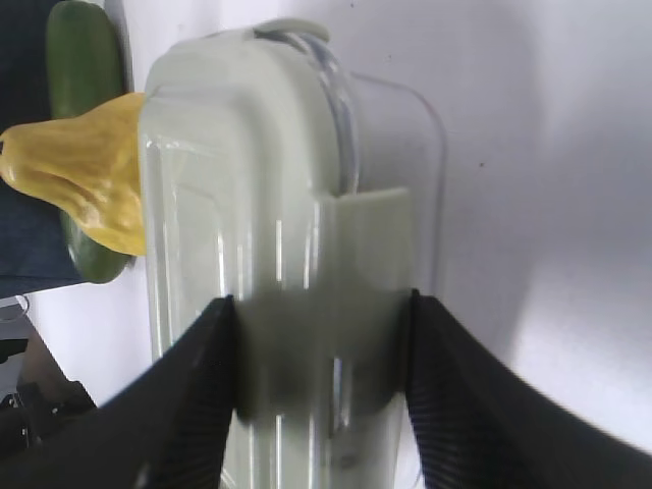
Question: What's the depth to the surface at (x=484, y=331)? (in cm) Round it.
Answer: 15 cm

Question: What's the as-the-crow-flies distance from the surface at (x=281, y=108) to the surface at (x=90, y=247)? (in cm) Round it.
Answer: 27 cm

Question: What's the length of the vector from the surface at (x=282, y=261) to the surface at (x=484, y=331)? (in cm) Round it.
Answer: 8 cm

